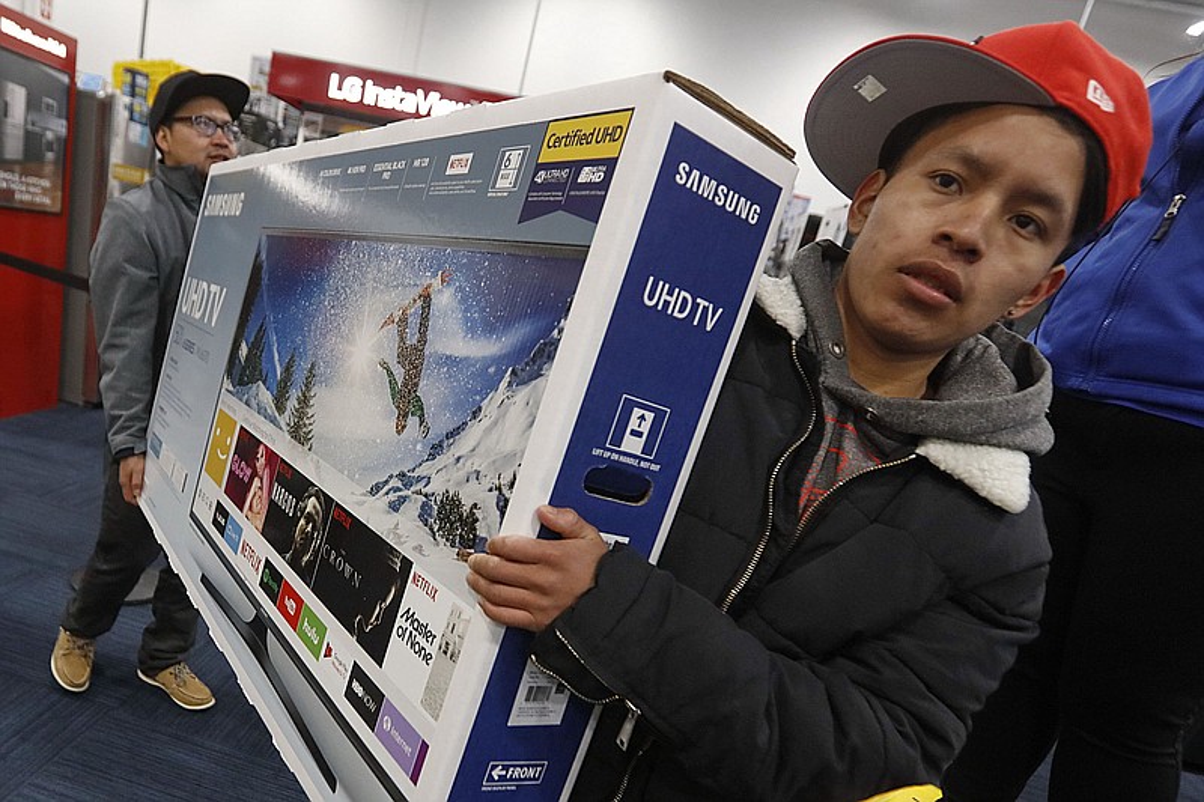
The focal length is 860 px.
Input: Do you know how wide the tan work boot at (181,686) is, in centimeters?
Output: 9
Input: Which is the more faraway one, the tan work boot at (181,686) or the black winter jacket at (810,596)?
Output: tan work boot
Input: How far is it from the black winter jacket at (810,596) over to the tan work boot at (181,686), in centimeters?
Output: 196
